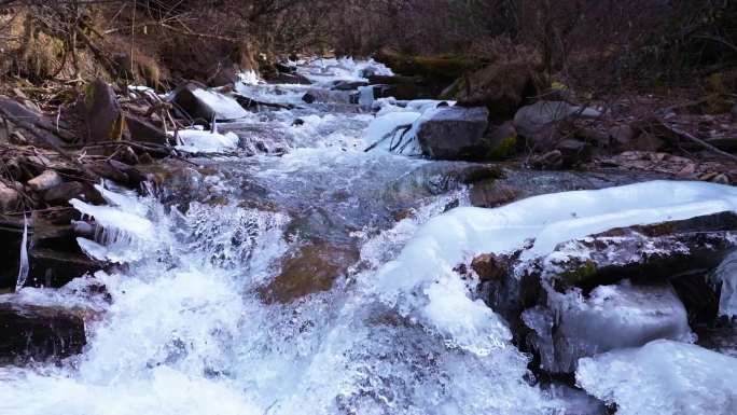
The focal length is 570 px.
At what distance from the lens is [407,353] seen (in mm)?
2688

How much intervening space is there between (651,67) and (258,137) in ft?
15.0

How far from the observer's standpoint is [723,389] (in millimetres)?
2143

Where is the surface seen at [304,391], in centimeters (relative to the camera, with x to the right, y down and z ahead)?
(-29, 82, 256)

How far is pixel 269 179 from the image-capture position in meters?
4.96

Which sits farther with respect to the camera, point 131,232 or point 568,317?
point 131,232

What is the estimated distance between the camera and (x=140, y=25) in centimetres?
596

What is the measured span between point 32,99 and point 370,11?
1132cm

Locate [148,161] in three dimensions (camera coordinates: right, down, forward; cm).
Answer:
(-189, -40, 491)

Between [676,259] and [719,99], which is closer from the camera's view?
[676,259]

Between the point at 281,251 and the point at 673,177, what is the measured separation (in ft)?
10.7

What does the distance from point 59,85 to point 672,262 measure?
6.28 m

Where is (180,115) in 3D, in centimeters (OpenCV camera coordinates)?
(-223, -109, 679)

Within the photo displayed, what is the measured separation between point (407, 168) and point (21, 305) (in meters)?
3.42

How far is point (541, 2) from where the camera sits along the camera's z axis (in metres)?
8.37

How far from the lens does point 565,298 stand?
9.04ft

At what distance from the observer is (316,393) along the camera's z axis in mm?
2525

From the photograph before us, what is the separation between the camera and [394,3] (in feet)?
49.9

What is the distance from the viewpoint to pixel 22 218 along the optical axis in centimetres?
358

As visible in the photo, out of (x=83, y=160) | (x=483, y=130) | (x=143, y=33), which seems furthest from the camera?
(x=143, y=33)

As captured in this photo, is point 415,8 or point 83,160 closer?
point 83,160

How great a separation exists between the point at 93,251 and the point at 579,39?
638 centimetres

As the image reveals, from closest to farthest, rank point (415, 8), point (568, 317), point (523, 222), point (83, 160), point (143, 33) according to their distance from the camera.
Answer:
point (568, 317)
point (523, 222)
point (83, 160)
point (143, 33)
point (415, 8)
